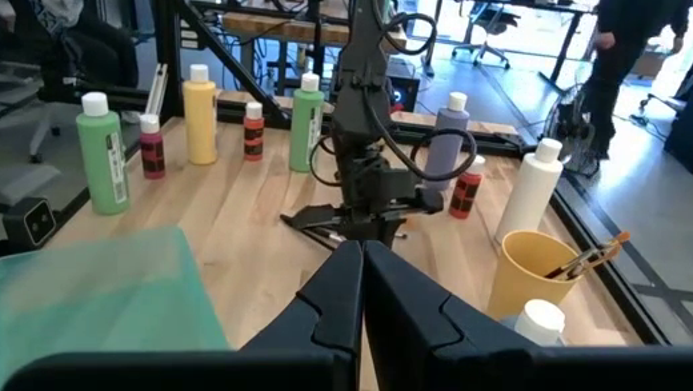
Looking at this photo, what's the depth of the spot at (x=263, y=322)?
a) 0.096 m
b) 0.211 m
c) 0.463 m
c) 0.463 m
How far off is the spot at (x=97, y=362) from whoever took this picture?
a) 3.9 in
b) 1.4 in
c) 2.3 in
b) 1.4 in
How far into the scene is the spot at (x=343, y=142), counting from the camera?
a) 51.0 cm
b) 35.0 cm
a) 51.0 cm
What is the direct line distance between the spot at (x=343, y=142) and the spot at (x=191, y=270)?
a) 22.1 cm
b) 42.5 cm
a) 22.1 cm
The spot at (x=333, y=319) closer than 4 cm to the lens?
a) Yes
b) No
b) No
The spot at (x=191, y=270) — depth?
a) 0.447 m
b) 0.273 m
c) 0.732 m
a) 0.447 m
